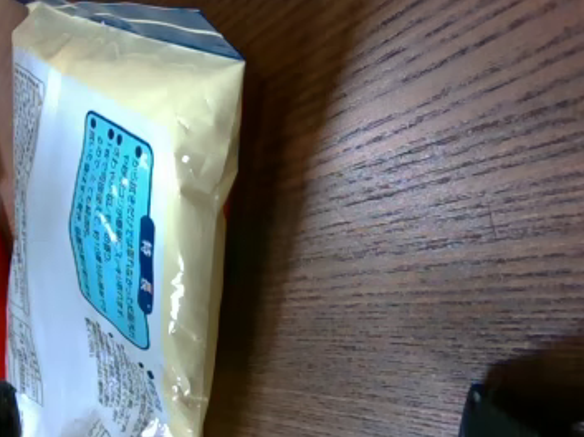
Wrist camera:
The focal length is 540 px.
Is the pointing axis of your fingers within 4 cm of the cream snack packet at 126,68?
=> Nope.
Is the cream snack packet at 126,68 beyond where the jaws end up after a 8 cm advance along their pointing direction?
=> Nope.
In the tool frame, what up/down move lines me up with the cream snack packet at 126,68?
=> Up by 4.9 cm.
